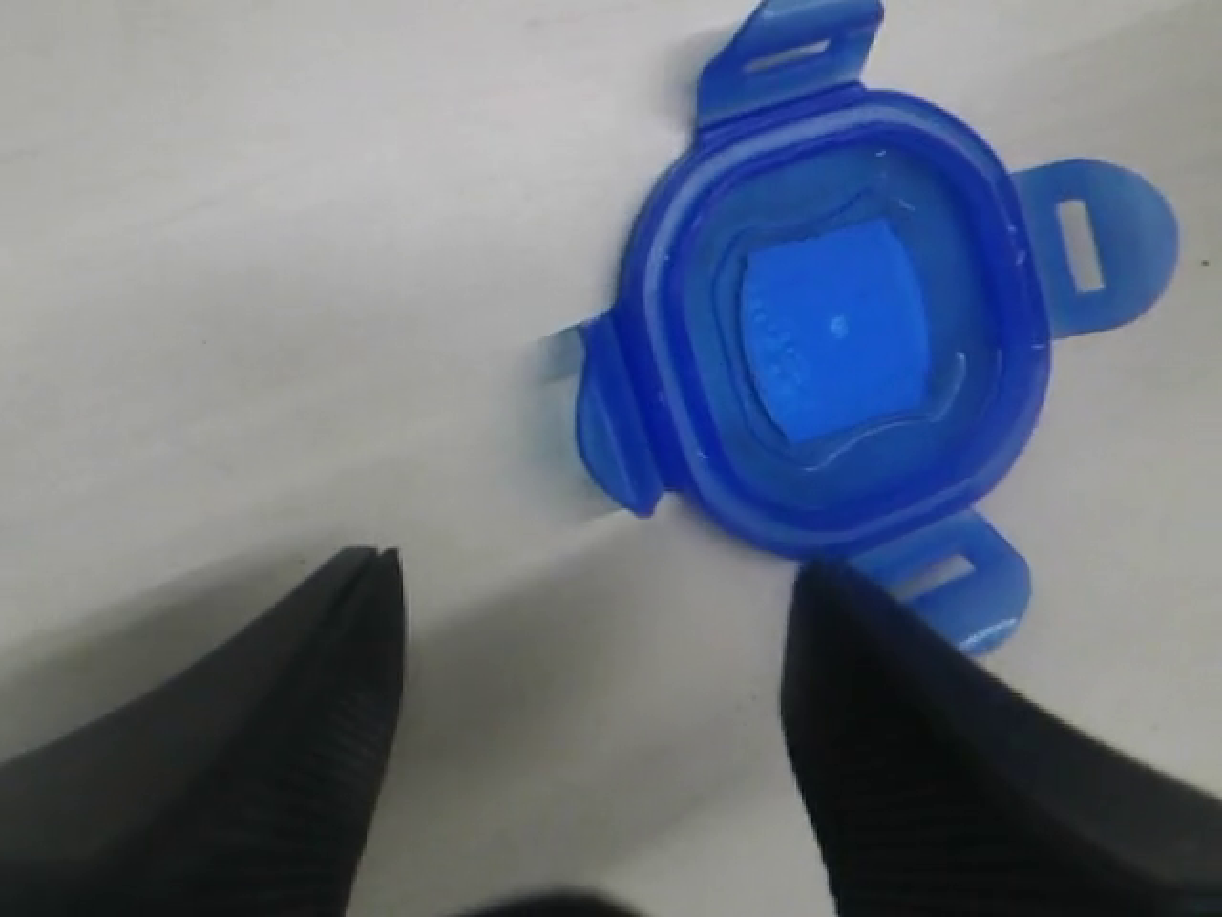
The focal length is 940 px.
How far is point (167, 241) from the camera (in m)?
0.139
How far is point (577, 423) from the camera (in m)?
0.149
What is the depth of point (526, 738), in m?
0.159
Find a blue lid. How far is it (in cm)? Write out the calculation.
Position in the image: (816, 362)
Edges: (768, 549), (957, 121)
Apparent span = √((957 - 768)² + (549 - 121)²) = 468 px
Physical span ≈ 8.0 cm
Depth = focal length · physical span / apparent span = 940 · 8.0 / 468 = 16.1 cm
